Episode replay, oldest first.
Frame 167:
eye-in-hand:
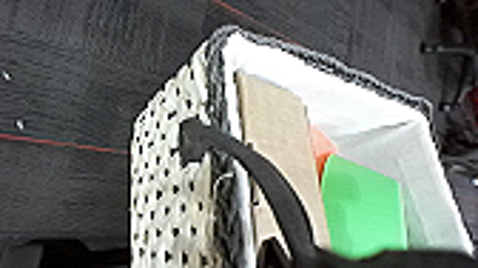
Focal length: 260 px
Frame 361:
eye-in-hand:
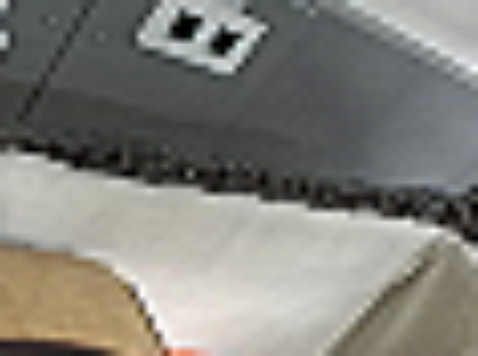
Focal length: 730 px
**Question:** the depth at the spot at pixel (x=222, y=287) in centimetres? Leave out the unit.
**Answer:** 35.6

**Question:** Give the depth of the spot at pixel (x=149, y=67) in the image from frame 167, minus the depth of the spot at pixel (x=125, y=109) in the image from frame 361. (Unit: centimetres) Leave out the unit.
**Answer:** 19.9

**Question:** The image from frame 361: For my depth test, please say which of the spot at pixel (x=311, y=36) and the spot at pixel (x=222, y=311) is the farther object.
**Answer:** spot at pixel (x=311, y=36)

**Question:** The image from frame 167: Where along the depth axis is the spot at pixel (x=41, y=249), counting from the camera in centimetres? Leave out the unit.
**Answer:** 43.3

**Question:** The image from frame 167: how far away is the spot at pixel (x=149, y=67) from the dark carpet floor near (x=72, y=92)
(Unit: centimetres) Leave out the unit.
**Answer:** 17.1

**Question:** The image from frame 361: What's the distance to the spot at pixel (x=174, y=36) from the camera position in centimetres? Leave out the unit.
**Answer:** 38.2

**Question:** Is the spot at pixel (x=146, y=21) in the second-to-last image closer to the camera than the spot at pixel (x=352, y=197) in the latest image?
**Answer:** No.

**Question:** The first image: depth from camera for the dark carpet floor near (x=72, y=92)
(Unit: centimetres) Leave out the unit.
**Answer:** 51.4

